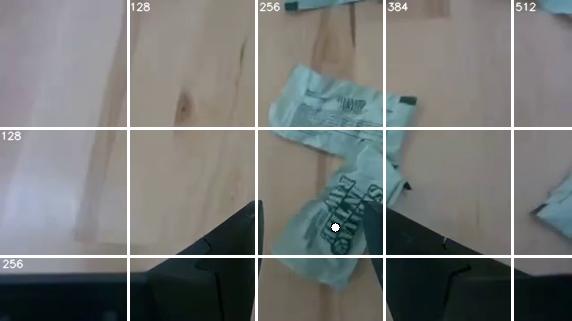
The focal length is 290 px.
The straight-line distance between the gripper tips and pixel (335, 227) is 1.1 centimetres.
